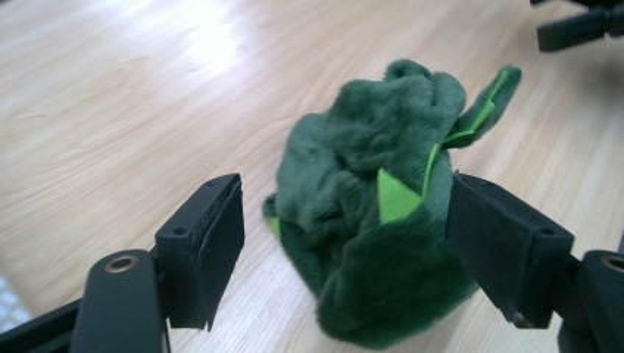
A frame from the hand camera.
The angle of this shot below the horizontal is 59°.
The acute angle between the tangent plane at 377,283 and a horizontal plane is 54°.
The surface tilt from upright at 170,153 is 90°.
